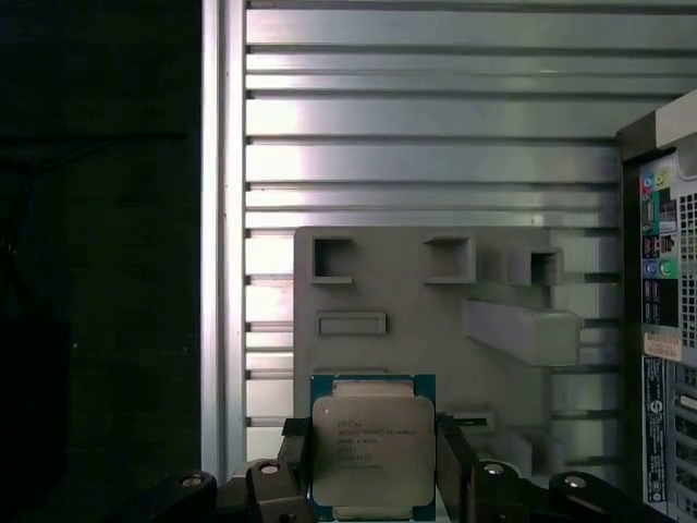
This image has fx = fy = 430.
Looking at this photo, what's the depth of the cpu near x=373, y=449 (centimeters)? 15.0 cm.
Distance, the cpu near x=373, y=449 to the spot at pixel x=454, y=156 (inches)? 11.3 in.
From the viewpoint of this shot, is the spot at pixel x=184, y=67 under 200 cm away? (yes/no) Yes.
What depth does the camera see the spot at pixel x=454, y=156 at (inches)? 14.7 in.
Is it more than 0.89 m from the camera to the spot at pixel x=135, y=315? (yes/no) Yes.
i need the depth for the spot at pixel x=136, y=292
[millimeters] 1188 mm.
